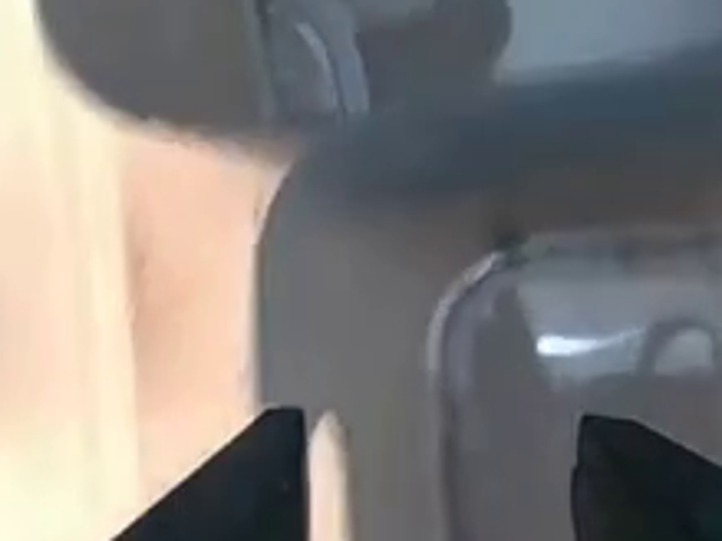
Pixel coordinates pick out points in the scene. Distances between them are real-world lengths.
measured distance the spot at pixel (x=486, y=453) to the spot at pixel (x=285, y=262) ... 5.7 centimetres
point-to-point distance the spot at pixel (x=324, y=361)–the spot at pixel (x=288, y=44) ... 6.8 centimetres
distance from camera to the spot at pixel (x=285, y=262) ... 22.3 centimetres
the spot at pixel (x=486, y=453) observed depth ... 20.8 centimetres
estimated depth of the spot at pixel (x=271, y=539) ... 7.7 centimetres
the spot at pixel (x=324, y=361) observed depth ... 21.9 centimetres
the spot at pixel (x=288, y=44) range from camera ... 22.8 centimetres
